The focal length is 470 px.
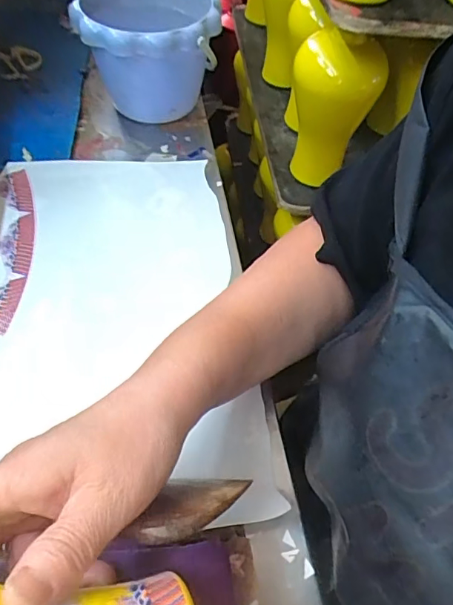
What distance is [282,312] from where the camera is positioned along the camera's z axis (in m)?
0.307

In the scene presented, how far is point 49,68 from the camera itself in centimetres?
64.2

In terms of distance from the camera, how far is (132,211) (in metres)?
0.490

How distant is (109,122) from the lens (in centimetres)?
59.4

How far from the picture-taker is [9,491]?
0.198 meters

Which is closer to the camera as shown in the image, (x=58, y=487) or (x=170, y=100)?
(x=58, y=487)

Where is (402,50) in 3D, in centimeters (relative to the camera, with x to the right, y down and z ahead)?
(19.7, -28.2, 54.7)

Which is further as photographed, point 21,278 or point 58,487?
point 21,278

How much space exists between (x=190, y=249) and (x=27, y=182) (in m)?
0.190

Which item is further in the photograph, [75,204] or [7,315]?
[75,204]

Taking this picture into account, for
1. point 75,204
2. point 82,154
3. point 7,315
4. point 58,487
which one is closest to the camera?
point 58,487

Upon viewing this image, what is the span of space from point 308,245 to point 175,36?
0.277 m

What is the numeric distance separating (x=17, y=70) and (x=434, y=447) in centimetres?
65.7

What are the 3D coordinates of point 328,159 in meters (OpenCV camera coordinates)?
(0.134, -0.187, 0.636)

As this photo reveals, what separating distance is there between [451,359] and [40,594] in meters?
0.186

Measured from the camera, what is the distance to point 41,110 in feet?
1.886

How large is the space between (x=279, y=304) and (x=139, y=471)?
0.143 metres

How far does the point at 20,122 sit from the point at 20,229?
0.562 feet

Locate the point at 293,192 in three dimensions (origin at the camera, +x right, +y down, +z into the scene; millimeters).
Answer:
(87, -141, 622)

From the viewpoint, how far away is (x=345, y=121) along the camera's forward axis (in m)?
0.573

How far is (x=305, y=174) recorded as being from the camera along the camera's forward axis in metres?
0.660

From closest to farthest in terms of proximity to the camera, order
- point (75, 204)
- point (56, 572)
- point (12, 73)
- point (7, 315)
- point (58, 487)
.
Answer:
1. point (56, 572)
2. point (58, 487)
3. point (7, 315)
4. point (75, 204)
5. point (12, 73)

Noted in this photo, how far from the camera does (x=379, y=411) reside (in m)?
0.220
